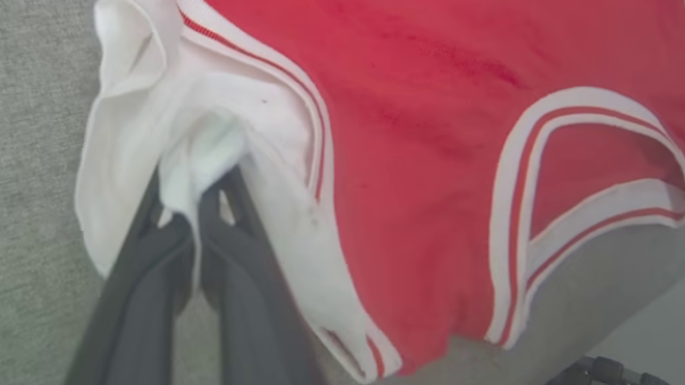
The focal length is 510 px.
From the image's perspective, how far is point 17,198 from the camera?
0.13 meters

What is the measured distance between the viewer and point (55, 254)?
134 mm

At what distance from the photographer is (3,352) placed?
12.4 centimetres

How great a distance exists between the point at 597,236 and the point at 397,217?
0.11 metres

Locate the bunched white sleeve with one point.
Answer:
(135, 108)

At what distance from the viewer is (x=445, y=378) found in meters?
0.21

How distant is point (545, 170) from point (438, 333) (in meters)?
0.09

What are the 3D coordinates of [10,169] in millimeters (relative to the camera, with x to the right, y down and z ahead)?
(-95, -5, 130)

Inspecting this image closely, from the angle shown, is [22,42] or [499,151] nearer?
[22,42]

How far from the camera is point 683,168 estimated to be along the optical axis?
0.935ft

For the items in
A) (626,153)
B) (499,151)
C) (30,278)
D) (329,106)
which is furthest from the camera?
(626,153)

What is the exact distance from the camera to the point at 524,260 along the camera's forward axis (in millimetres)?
219

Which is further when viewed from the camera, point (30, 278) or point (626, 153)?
point (626, 153)

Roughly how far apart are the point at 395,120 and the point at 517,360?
0.11 meters

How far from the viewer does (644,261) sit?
27.5 centimetres

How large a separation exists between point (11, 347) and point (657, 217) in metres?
0.28

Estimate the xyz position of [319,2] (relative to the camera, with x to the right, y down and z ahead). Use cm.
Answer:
(-0.8, -7.5, 19.8)

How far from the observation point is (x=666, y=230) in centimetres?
28.8
